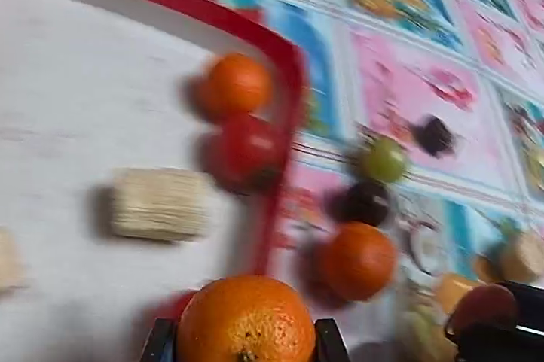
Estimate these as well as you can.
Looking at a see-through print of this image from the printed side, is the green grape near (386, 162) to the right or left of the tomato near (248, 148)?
Right

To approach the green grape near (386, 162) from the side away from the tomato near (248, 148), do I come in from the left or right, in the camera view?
Right

